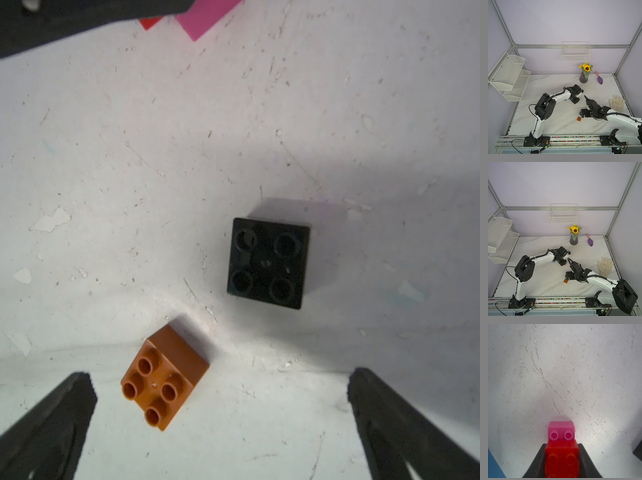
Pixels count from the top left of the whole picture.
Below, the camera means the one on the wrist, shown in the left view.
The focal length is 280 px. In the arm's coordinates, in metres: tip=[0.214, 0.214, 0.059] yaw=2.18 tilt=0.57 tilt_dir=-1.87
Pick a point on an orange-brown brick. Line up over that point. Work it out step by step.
Orange-brown brick: at (164, 378)
Spot straight below the gripper: (252, 335)
Gap right in the image: about -0.039 m
Gap up in the image: about -0.019 m
Image right, in the arm's axes = (cos(yaw), sin(yaw)) = (cos(2.18), sin(2.18)) = (-0.572, 0.820)
Image up, in the arm's axes = (-sin(yaw), cos(yaw)) = (-0.820, -0.572)
Move = gap right * image right + gap up * image up = -0.039 * (-0.572, 0.820) + (-0.019) * (-0.820, -0.572) = (0.038, -0.021) m
New position = tip + move = (0.214, 0.214) + (0.038, -0.021) = (0.252, 0.193) m
Distance to move = sqrt(0.038^2 + (-0.021)^2) = 0.043 m
Already lined up (within 0.02 m)? 0.043 >= 0.02, so no
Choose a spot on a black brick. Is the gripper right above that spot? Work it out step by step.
Black brick: at (268, 262)
Spot straight below the gripper: (252, 335)
Gap right in the image: about 0.012 m
Gap up in the image: about 0.037 m
Image right, in the arm's axes = (cos(yaw), sin(yaw)) = (cos(2.18), sin(2.18)) = (-0.572, 0.820)
Image up, in the arm's axes = (-sin(yaw), cos(yaw)) = (-0.820, -0.572)
Move = gap right * image right + gap up * image up = 0.012 * (-0.572, 0.820) + 0.037 * (-0.820, -0.572) = (-0.037, -0.011) m
New position = tip + move = (0.214, 0.214) + (-0.037, -0.011) = (0.177, 0.203) m
Distance to move = sqrt((-0.037)^2 + (-0.011)^2) = 0.039 m
Lined up (within 0.02 m)? 0.039 >= 0.02, so no
